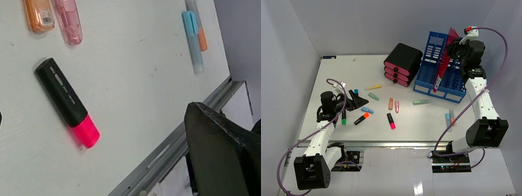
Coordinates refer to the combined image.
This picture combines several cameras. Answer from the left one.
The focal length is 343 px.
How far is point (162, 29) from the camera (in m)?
0.562
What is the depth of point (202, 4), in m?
0.718
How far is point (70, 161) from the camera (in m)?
0.364
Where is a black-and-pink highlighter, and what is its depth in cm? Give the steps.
Location: (66, 104)
Edges: (58, 110), (79, 97)
Apparent size = √((79 - 58)² + (110 - 97)²) = 25 px
Physical size ≈ 2.5 cm
Depth = focal length · physical size / apparent size = 343 · 2.5 / 25 = 34.3 cm
